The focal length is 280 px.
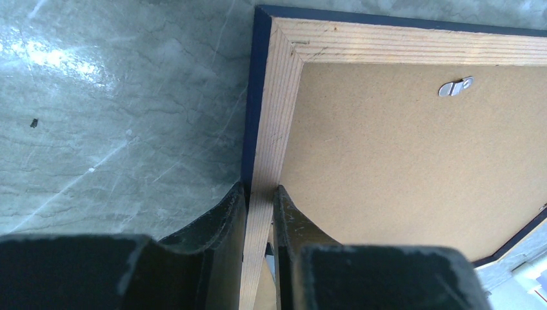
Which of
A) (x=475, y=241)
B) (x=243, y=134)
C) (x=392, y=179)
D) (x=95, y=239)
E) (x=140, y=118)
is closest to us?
(x=95, y=239)

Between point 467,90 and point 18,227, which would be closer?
point 18,227

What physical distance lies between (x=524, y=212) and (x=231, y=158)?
40.4cm

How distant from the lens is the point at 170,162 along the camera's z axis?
0.434ft

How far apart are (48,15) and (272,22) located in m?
0.07

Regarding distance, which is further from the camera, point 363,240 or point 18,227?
point 363,240

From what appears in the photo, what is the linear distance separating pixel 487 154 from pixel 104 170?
261 millimetres

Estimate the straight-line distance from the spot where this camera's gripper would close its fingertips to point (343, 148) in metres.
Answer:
0.05

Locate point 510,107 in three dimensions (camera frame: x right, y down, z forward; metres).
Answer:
(0.160, -0.033, 0.185)

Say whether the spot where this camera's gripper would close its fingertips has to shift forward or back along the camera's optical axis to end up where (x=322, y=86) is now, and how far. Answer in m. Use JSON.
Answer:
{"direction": "back", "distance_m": 0.024}

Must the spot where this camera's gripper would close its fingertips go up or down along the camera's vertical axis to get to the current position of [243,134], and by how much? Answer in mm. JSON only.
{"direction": "up", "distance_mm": 29}

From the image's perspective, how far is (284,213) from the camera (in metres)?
0.10

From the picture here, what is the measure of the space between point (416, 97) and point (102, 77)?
147mm

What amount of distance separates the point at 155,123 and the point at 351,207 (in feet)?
0.46

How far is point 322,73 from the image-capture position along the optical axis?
12.0cm

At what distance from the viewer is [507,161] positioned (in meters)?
0.24

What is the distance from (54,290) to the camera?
3.1 centimetres

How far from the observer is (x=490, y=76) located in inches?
6.22

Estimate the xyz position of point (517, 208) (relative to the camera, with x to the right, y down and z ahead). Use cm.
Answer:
(28.9, 6.1, 32.5)

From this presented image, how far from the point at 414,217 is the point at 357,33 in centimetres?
19.4

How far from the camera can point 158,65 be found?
0.10 meters

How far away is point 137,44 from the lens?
0.10 m

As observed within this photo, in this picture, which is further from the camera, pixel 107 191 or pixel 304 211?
pixel 304 211

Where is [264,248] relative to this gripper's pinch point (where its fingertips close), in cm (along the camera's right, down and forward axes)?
(0.1, 3.9, 2.3)

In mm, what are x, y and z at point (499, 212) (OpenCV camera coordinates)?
(260, 64, 315)

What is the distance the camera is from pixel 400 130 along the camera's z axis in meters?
0.16

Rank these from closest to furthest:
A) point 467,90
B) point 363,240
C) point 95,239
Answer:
point 95,239 < point 467,90 < point 363,240
